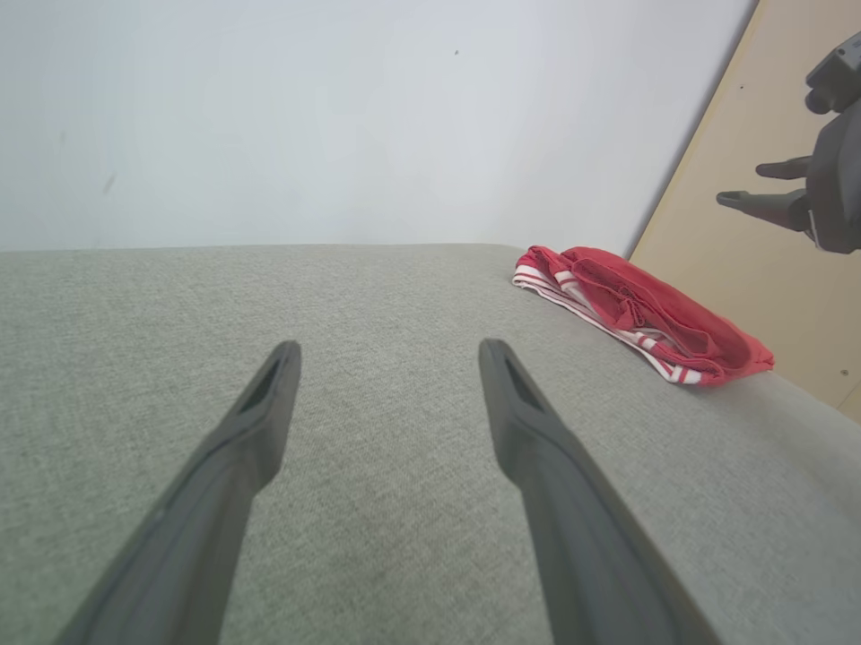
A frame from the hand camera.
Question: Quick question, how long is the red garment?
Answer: about 182 millimeters

